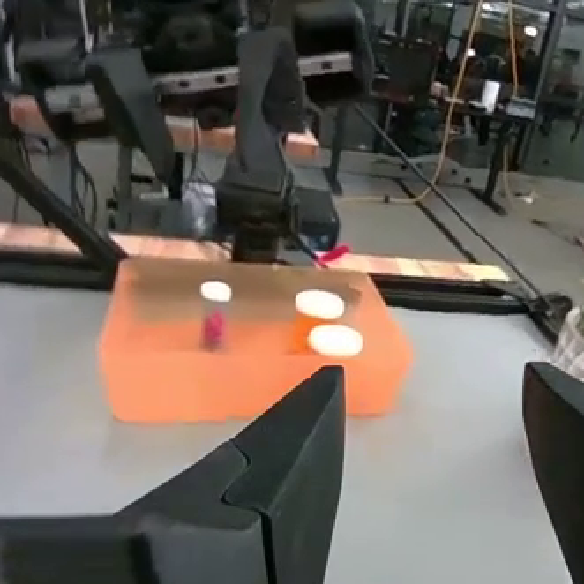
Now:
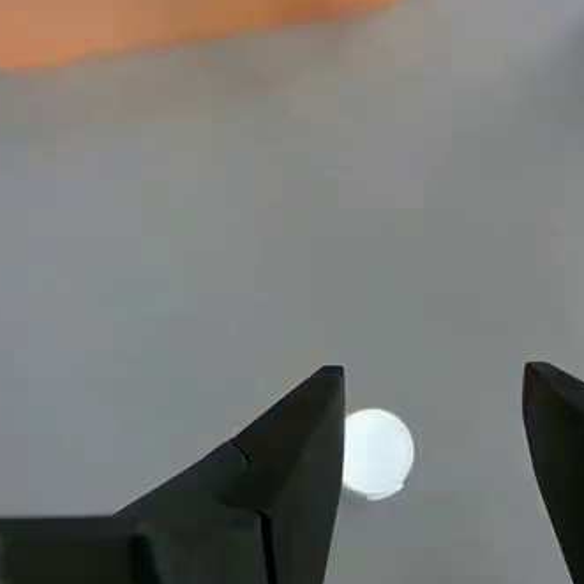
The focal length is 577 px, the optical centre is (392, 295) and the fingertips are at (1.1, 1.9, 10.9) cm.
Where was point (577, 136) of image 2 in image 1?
[512, 495]
